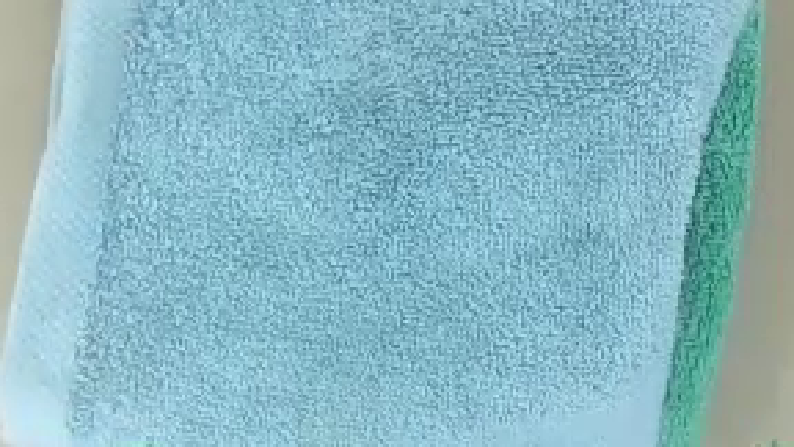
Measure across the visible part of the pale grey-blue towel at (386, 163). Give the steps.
Real size ≈ 19.4 cm
Opposite edges: (53, 114), (746, 216)
Apparent size = sqrt((746 - 53)^2 + (216 - 114)^2) = 700 px
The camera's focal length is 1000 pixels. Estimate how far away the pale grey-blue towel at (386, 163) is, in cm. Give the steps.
Depth = focal length * real size / apparent size = 1000 * 19.4 / 700 = 27.7 cm
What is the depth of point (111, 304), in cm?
24.8
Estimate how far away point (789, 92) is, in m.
0.304
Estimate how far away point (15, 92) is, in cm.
30.1
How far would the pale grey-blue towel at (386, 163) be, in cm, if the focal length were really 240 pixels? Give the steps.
Depth = focal length * real size / apparent size = 240 * 19.4 / 700 = 6.7 cm
